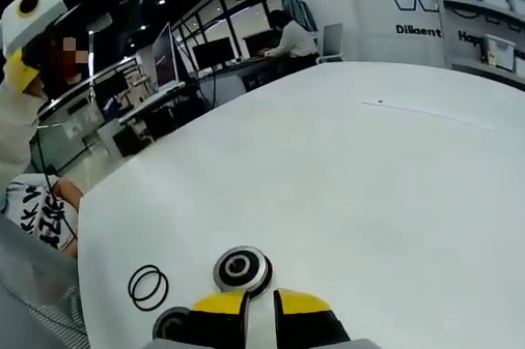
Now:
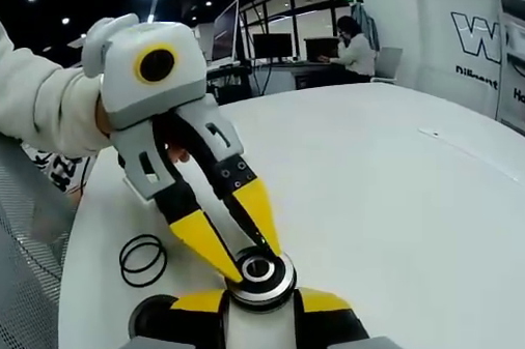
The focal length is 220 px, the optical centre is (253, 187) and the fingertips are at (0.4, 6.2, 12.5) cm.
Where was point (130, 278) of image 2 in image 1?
[142, 304]
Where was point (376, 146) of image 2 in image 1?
[325, 131]
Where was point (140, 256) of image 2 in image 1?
[145, 285]
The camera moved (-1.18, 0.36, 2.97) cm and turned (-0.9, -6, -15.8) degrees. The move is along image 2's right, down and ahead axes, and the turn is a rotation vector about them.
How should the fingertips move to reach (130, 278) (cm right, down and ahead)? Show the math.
Same point in image 1: (142, 304)
Lens distortion: too large to triangulate
Estimated depth ≈ 14.4 cm
Right of the camera ≈ -9.7 cm
Down from the camera ≈ 7.2 cm
From the fingertips = (right, down, depth) - fingertips = (-9.7, 7.2, 14.4) - (0.4, 6.2, 12.5) = (-10.1, 1.0, 1.9) cm
Would closing now pinch that exact spot? no
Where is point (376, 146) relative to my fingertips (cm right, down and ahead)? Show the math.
Same point in image 1: (325, 131)
Lens distortion: too large to triangulate
Estimated depth ≈ 28.1 cm
Right of the camera ≈ 17.8 cm
Down from the camera ≈ -6.0 cm
From the fingertips = (right, down, depth) - fingertips = (17.8, -6.0, 28.1) - (0.4, 6.2, 12.5) = (17.4, -12.2, 15.6) cm
Would closing now pinch that exact spot? no
